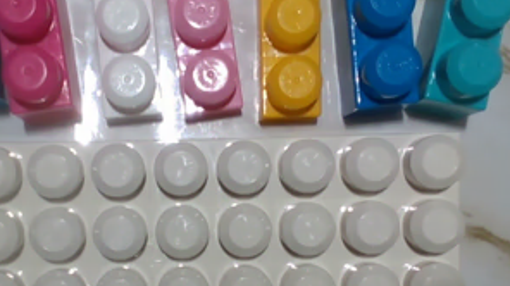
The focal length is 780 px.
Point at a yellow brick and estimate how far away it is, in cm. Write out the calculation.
Pixel: (283, 6)
Edge pixels: (260, 24), (319, 23)
Size in the image = √((319 − 260)² + (24 − 23)²) = 59 px
Actual size ≈ 2.9 cm
Depth = focal length × actual size ÷ size in the image = 780 × 2.9 ÷ 59 = 38.3 cm
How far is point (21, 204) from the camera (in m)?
0.399
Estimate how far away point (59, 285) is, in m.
0.393
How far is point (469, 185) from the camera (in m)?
0.424
